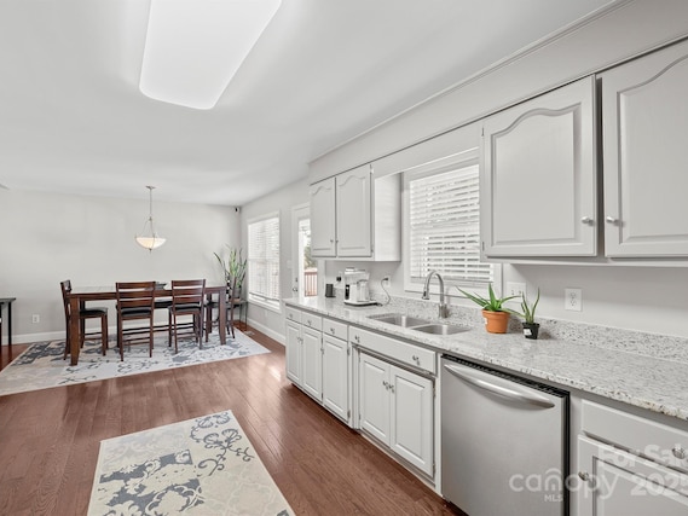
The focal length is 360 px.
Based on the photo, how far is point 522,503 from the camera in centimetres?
150

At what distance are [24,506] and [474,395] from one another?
7.96ft

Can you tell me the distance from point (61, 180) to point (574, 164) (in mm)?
5810

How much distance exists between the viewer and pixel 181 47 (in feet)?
5.85

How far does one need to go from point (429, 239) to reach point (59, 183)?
5.15m

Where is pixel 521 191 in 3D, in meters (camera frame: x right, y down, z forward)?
(0.91, -0.34, 1.85)

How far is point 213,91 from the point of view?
2265 mm

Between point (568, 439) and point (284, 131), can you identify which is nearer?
point (568, 439)

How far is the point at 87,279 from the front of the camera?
19.2ft

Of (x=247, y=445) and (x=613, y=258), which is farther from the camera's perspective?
(x=247, y=445)

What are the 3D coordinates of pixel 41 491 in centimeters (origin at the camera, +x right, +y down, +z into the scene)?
(-172, 133, 200)

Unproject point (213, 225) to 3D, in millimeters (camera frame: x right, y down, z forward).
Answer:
(-2547, -635, 6900)

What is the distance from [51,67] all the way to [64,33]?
1.35ft

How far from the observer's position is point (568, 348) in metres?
1.77

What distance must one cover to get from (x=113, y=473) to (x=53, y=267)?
15.8ft

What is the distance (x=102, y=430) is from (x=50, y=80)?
8.08ft

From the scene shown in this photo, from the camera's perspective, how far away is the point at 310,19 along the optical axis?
163cm

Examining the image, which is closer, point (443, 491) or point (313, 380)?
point (443, 491)

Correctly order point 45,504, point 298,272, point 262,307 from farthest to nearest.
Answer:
point 262,307 > point 298,272 > point 45,504

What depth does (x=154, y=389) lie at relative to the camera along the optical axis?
3522 mm

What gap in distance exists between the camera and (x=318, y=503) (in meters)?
1.92

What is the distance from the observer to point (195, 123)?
2.85 m

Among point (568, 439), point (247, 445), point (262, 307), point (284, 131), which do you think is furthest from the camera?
point (262, 307)
